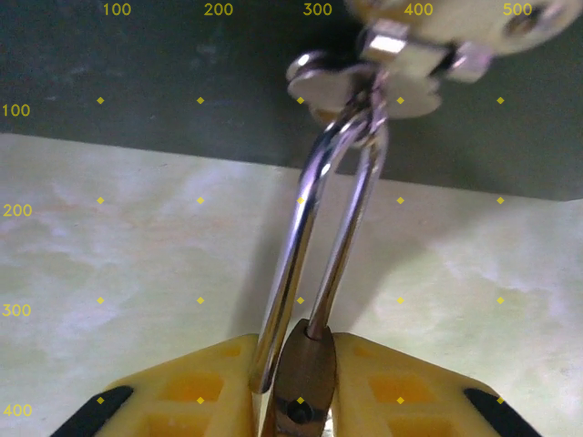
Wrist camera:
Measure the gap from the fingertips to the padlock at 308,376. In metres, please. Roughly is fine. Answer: 0.02m.
